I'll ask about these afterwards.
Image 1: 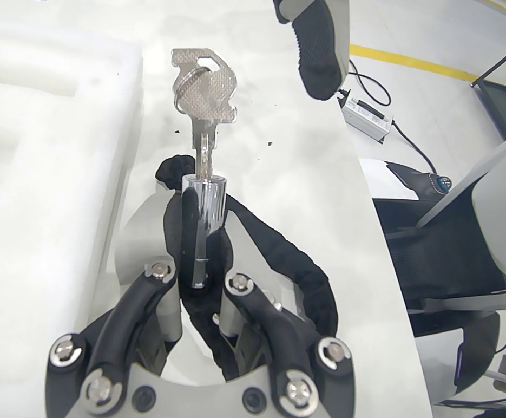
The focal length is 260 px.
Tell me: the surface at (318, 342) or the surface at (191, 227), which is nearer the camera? the surface at (318, 342)
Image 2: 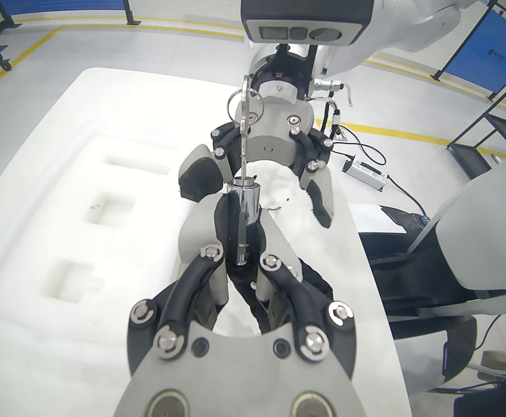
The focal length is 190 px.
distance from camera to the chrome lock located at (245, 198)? 10.1 cm
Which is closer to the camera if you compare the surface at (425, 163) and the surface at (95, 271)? the surface at (95, 271)
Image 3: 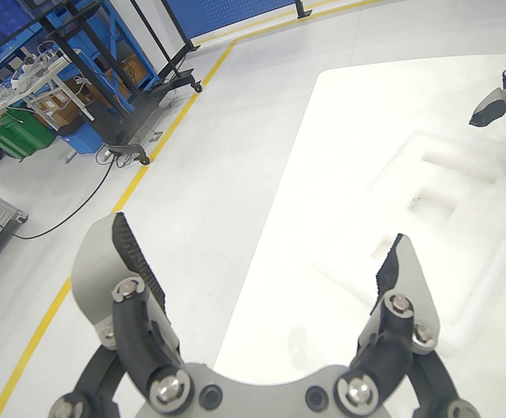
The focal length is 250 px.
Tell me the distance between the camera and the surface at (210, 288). 110.6 cm
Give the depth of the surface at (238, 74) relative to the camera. 243.8 cm
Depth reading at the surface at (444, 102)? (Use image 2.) 251.5 cm
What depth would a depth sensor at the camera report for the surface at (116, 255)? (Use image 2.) 20.2 cm
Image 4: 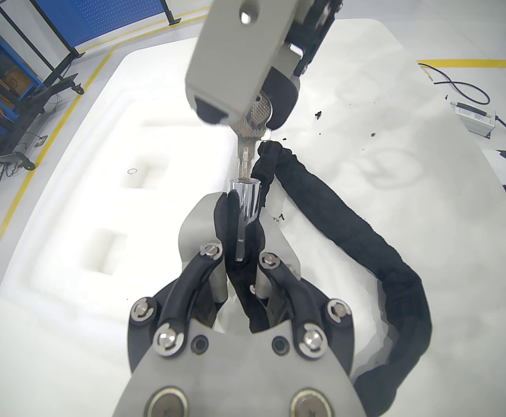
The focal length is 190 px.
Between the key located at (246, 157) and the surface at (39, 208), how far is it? 28.7 cm
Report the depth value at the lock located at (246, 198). 10.2 cm
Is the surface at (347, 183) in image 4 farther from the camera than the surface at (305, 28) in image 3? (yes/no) no
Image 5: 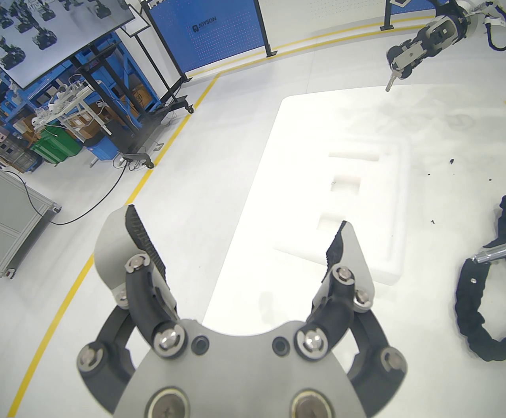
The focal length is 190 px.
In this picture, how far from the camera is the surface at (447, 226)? 29.3 cm
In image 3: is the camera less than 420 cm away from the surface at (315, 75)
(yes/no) yes
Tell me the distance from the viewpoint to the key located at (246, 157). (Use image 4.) 10.3 cm
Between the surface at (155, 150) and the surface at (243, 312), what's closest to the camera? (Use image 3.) the surface at (243, 312)
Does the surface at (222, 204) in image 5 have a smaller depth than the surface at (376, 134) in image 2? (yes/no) yes
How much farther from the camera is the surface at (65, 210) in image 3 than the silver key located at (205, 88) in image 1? 202.8 cm
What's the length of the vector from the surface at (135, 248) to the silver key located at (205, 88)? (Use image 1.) 6.2 cm
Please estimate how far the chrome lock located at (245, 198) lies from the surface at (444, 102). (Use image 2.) 385.0 cm
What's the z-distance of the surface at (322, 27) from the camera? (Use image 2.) 10.2 cm
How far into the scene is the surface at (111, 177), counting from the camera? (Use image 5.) 218.8 cm
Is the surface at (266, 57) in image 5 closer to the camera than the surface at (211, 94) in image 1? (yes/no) no
